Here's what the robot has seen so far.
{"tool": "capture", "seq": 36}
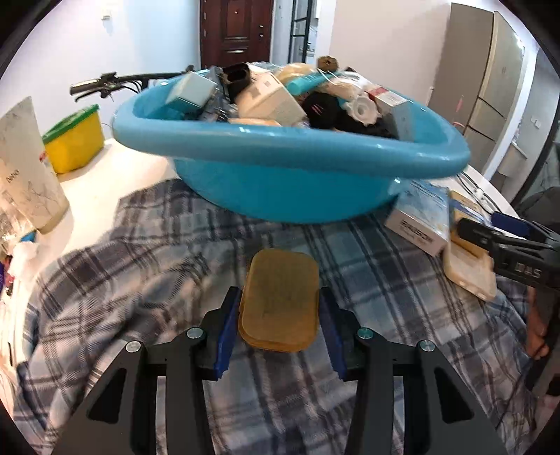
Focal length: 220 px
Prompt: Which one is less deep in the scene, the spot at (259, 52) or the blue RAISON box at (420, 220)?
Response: The blue RAISON box at (420, 220).

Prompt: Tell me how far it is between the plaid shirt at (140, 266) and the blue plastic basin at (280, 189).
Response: 116 mm.

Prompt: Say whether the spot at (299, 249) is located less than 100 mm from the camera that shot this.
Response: No.

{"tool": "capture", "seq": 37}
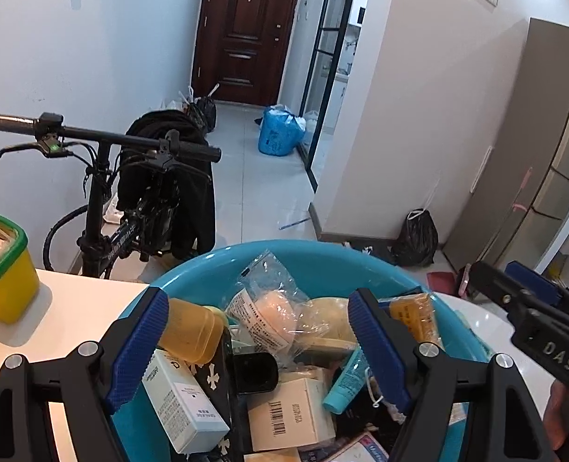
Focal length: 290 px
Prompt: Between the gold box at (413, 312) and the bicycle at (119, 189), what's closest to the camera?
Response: The gold box.

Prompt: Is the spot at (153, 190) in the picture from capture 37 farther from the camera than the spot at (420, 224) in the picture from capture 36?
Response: Yes.

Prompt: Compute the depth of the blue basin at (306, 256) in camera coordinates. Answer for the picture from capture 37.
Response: 300 mm.

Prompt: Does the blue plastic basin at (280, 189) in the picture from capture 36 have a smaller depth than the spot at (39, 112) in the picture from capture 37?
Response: Yes.

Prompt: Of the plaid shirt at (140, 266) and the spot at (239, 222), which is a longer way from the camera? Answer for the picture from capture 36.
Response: The spot at (239, 222).

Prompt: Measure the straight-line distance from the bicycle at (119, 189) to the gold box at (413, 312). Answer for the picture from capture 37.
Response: 929 mm.

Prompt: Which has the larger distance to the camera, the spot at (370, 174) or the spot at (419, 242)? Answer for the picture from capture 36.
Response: The spot at (419, 242).

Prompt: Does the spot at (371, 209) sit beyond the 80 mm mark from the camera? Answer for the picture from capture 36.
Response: Yes.

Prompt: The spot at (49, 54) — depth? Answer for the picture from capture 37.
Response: 563 mm.

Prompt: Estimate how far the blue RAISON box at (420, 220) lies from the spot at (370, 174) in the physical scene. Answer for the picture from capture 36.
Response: 112 mm.

